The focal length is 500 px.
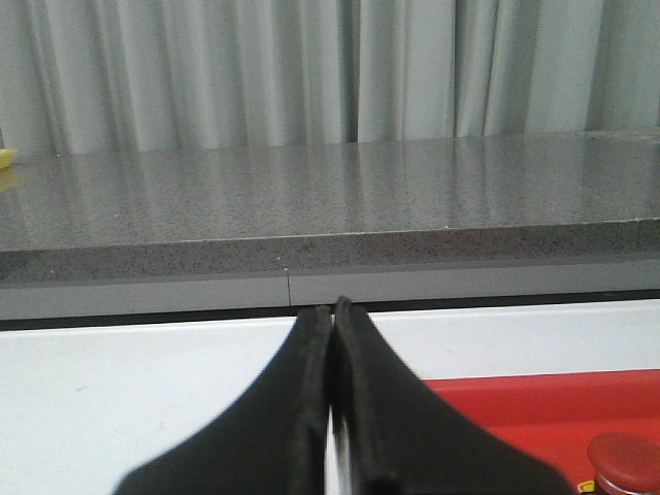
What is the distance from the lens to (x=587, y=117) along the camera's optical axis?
1145 millimetres

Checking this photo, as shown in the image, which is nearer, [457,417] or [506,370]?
[457,417]

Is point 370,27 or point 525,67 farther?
point 525,67

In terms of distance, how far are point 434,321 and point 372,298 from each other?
7.4 centimetres

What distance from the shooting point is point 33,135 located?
111.8 centimetres

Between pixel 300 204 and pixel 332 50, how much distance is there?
53.1cm

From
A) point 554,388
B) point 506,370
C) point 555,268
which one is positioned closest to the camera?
point 554,388

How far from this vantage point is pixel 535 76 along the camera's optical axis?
1.15 meters

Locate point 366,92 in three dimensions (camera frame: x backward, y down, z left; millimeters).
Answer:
(-1104, -289, -78)

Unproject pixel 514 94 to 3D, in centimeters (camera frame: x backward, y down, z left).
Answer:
(-113.8, -29.1, -41.0)

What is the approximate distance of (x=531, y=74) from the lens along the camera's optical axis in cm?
115.1

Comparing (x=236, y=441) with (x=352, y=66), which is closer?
(x=236, y=441)

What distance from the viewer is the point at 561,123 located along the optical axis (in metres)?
1.16

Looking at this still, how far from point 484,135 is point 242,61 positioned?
55.8cm

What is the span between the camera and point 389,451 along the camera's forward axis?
0.06m

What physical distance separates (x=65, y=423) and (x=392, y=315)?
330 mm

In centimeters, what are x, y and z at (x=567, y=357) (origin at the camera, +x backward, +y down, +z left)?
(-47.3, 12.3, -22.0)

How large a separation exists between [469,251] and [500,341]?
0.10 m

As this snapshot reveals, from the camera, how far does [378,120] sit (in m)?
1.14

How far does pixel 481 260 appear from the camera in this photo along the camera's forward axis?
55.2cm

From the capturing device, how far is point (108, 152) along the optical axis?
3.818ft

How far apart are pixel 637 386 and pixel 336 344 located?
0.37 metres

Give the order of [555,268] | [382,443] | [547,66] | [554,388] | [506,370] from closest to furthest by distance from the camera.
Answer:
[382,443], [554,388], [506,370], [555,268], [547,66]
